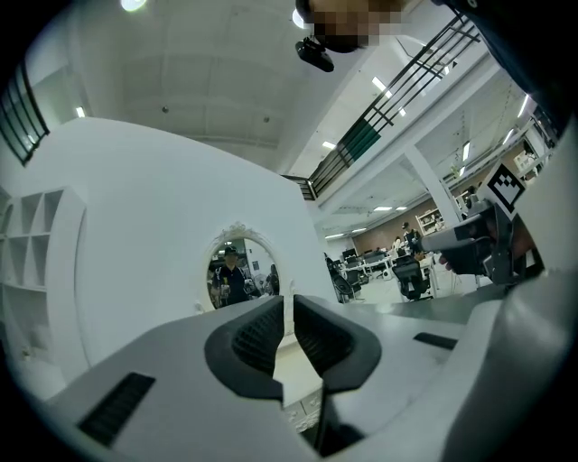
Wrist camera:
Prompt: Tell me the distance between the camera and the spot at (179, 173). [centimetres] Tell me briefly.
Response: Depth: 90.3 cm.

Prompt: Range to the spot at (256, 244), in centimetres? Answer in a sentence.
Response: Its depth is about 100.2 cm.

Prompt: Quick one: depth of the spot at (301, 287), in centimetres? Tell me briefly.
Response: Maybe 99.1 cm.

